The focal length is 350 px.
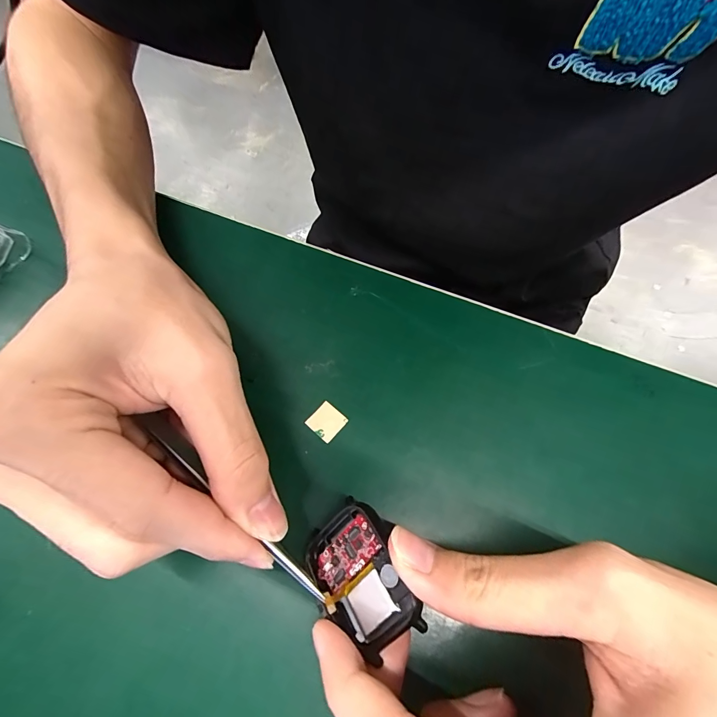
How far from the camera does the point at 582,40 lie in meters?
0.187

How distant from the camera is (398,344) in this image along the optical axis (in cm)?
19.3

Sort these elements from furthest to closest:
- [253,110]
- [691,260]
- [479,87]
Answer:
1. [253,110]
2. [691,260]
3. [479,87]

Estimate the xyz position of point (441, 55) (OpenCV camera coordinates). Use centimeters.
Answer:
(5.6, -20.4, 23.9)

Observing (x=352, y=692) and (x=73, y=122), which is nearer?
(x=352, y=692)

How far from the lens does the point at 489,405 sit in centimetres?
17.5

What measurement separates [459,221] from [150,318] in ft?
0.914

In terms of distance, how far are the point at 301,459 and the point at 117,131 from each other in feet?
0.727

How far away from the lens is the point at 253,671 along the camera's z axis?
13.1cm

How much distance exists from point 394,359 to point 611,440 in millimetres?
111

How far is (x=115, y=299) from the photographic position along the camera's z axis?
4.86 inches

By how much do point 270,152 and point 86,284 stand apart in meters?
1.454

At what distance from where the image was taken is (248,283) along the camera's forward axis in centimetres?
21.3

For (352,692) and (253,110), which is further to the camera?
(253,110)

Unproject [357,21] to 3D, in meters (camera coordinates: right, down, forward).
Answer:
(-0.001, -0.225, 0.236)

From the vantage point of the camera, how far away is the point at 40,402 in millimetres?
96

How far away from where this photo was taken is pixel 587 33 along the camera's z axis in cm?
18.3

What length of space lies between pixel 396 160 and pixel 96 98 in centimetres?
21.4

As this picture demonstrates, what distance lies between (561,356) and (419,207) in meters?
0.211

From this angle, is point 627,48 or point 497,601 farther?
point 627,48

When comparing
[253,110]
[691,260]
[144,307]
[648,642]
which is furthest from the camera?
[253,110]

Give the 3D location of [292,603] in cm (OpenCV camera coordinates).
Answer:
(-2.6, 9.7, 14.1)

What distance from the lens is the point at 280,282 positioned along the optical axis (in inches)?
8.41
